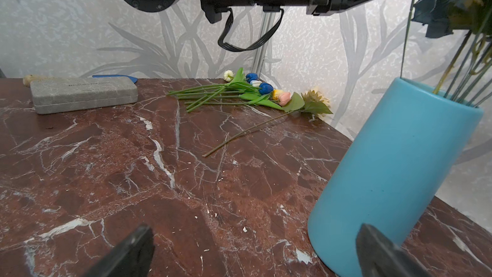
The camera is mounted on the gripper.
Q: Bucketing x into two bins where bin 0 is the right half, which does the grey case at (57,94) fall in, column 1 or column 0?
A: Column 1.
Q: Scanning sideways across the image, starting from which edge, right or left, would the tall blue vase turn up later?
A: Left.
